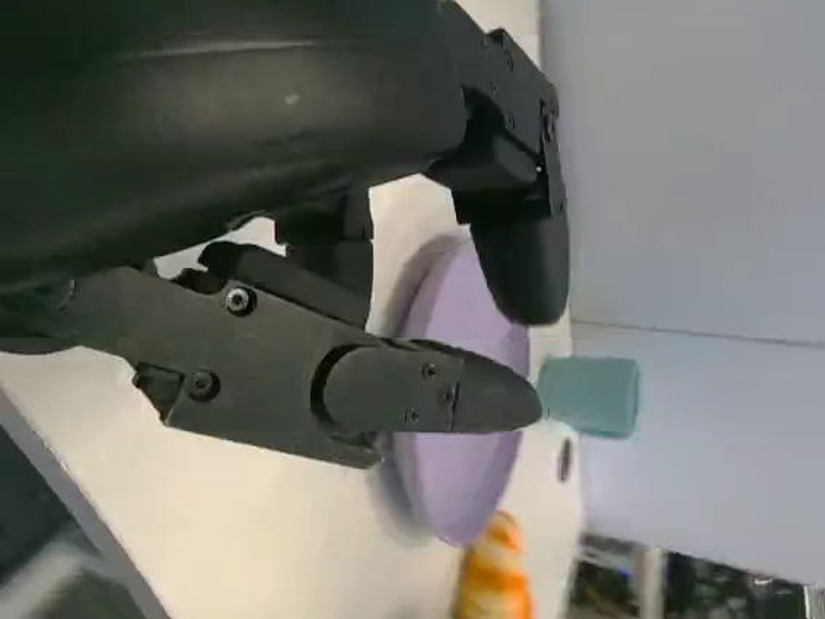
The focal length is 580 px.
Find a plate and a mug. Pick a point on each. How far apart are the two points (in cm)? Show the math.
Plate: pixel (455, 474), depth ≈ 41.2 cm
Mug: pixel (592, 393), depth ≈ 60.5 cm
Offset in the image plane ≈ 14.0 cm
Depth offset = 60.5 − 41.2 = 19.3 cm
Total distance = √(offset in the image plane² + depth offset²) = √(14.0² + 19.3²) = 23.8 cm
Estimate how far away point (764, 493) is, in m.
0.755
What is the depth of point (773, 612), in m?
2.785
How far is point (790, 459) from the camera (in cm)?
70.7
